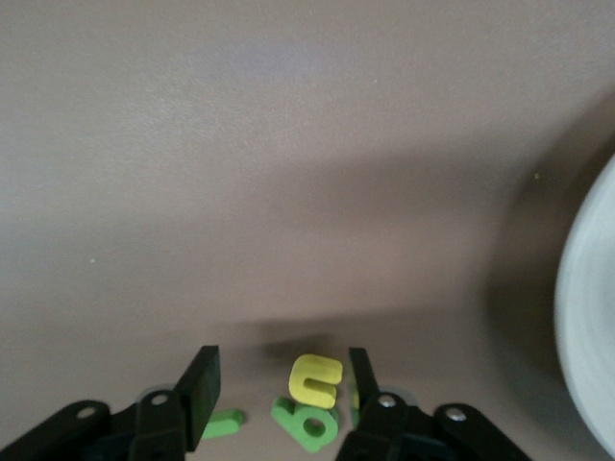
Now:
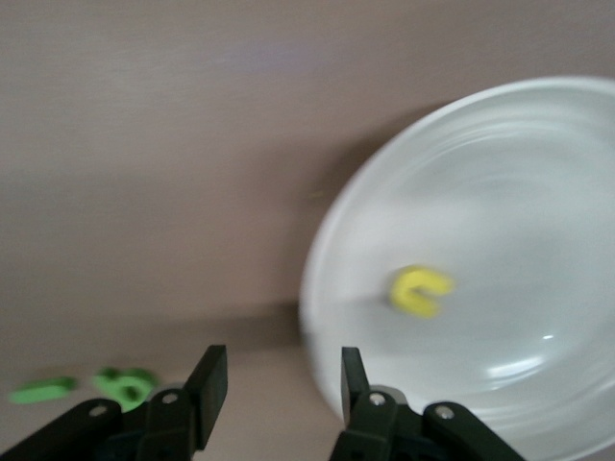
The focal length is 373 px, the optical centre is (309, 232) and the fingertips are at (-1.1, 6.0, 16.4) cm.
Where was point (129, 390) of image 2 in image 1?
[307, 422]
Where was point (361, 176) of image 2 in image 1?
out of view
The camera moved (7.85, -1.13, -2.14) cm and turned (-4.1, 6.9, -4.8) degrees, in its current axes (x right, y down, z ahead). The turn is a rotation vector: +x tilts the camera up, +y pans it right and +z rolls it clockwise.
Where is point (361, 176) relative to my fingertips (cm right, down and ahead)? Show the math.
Same point in image 1: out of view, so can't triangulate
Estimated depth ≈ 15.3 cm
Right of the camera = (x - centre x) × depth / focal length = (361 - 309) × 15.3 / 373 = 2.1 cm
Down from the camera = (y - centre y) × depth / focal length = (176 - 232) × 15.3 / 373 = -2.3 cm
Offset = (right, down, depth) - fingertips = (2.1, -2.3, 15.3) - (-1.1, 6.0, 16.4) = (3.2, -8.3, -1.1) cm
Would the fingertips close on that exact spot? no
